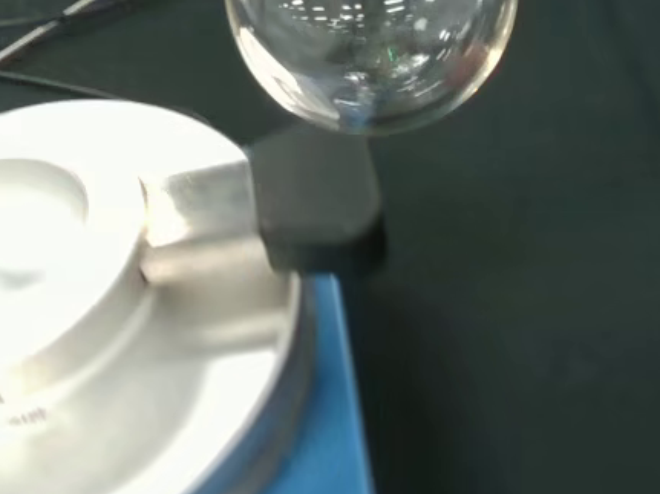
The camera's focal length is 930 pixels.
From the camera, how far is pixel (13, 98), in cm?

Looks like 43.6 cm.

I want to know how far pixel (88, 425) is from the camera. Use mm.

Around 223 mm.

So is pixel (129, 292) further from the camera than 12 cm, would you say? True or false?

True

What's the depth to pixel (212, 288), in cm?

Its depth is about 24.0 cm.

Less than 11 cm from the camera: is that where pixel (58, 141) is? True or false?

False

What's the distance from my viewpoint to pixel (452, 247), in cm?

Depth: 36.1 cm.

